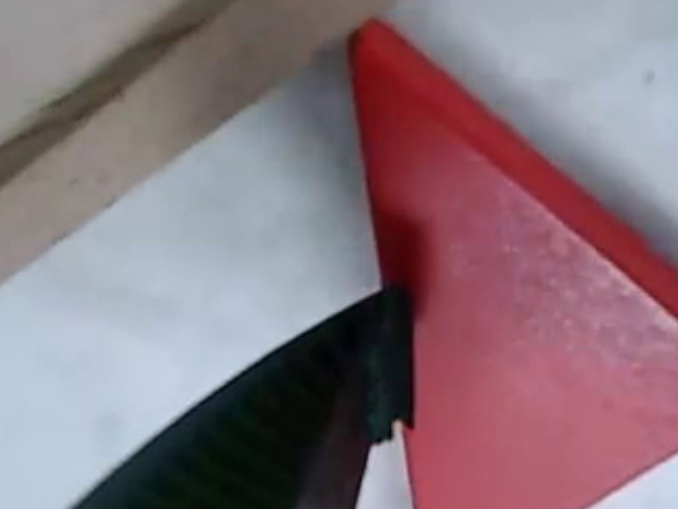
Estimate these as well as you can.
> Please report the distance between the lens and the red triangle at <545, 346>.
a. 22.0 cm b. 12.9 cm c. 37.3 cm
b
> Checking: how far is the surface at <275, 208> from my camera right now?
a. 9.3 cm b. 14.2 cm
b
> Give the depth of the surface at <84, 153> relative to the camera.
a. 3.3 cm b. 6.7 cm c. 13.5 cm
c
